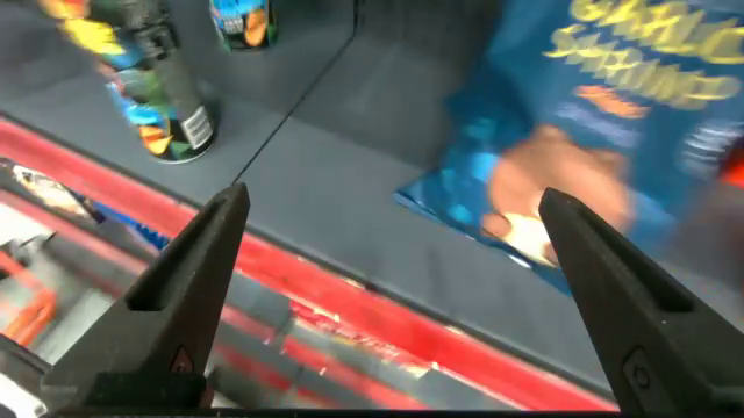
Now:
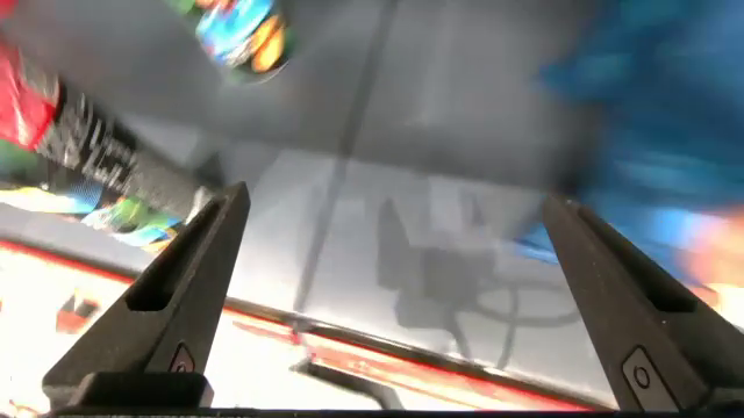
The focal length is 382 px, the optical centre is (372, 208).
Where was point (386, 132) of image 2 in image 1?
[322, 110]
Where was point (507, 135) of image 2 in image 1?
[409, 131]
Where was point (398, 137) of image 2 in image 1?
[330, 115]
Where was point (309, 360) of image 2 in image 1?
hidden
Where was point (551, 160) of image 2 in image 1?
[434, 154]
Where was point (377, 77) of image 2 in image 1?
[328, 74]
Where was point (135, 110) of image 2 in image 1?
hidden
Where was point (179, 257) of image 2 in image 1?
on the gripper
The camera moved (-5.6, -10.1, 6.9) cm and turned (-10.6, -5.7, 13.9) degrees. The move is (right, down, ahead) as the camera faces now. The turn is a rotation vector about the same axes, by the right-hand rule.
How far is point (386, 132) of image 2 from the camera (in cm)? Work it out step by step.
In image 1: (322, 110)
Lens distortion: small
Corrected for the turn = (322, 110) rotated by (10.6, 5.7, -13.9) degrees = (326, 44)
Shift in y = 44 - 132 = -88 px
Pixels from centre = 44 - 208 = -164 px
Depth = (focal length * move down - pixels from centre * move ahead) / shift = (382 * (-10.1) - (-164) * 6.9) / (-88) = (-3858.2 - (-1131.6)) / (-88) = -2726.6 / (-88) = 31.0 cm
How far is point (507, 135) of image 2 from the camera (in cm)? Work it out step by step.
In image 1: (409, 131)
Lens distortion: small
Corrected for the turn = (409, 131) rotated by (10.6, 5.7, -13.9) degrees = (421, 41)
Shift in y = 41 - 135 = -94 px
Pixels from centre = 41 - 208 = -167 px
Depth = (focal length * move down - pixels from centre * move ahead) / shift = (382 * (-10.1) - (-167) * 6.9) / (-94) = (-3858.2 - (-1152.3)) / (-94) = -2705.9 / (-94) = 28.8 cm
